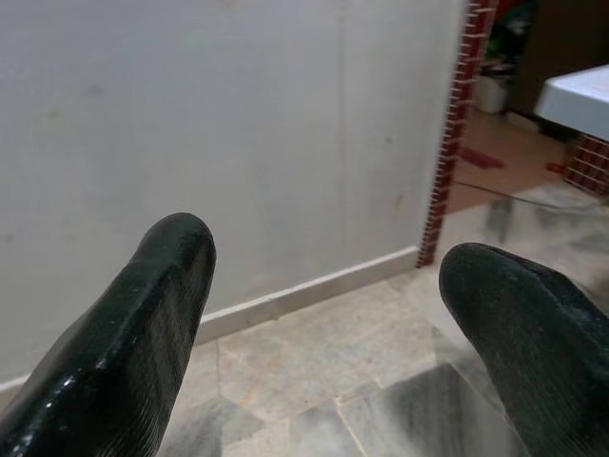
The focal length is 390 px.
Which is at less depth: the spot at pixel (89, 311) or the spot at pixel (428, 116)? The spot at pixel (89, 311).
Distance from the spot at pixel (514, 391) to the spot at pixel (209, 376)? 980 millimeters.
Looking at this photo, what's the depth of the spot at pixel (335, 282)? 1111 millimeters.
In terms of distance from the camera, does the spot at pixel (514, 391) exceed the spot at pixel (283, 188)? Nope.
